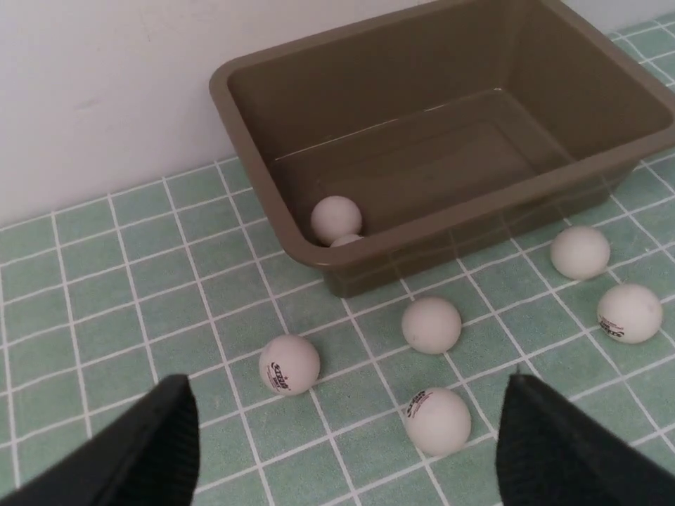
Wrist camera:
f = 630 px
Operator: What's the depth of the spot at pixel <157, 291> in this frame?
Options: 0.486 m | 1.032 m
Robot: 0.486 m
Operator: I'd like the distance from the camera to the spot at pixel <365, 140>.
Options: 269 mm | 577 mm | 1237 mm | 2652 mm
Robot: 577 mm
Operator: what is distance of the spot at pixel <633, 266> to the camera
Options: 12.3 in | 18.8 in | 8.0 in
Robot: 18.8 in
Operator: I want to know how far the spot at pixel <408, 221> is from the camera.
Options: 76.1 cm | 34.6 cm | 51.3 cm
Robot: 51.3 cm
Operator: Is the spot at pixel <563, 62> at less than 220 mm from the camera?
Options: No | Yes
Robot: No
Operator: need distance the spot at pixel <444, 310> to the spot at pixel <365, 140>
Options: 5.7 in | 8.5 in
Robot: 8.5 in
